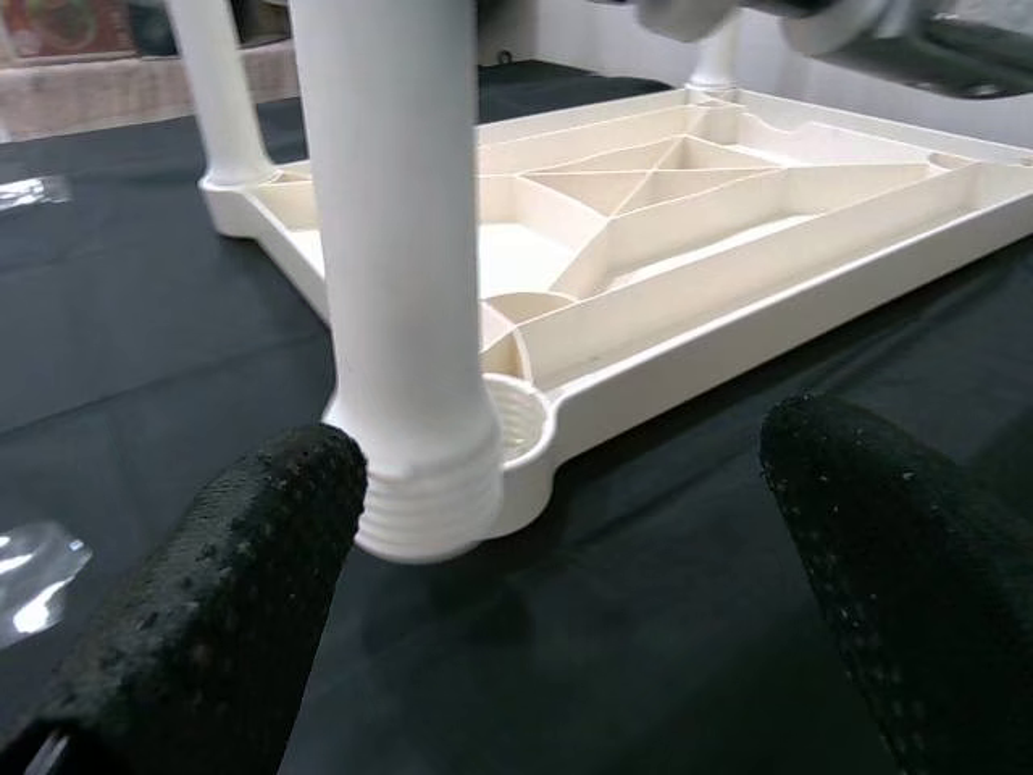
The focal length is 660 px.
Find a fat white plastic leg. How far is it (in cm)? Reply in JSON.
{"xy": [384, 68], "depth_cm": 12.2}
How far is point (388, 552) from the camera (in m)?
0.182
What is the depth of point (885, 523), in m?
0.073
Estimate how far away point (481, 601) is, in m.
0.206
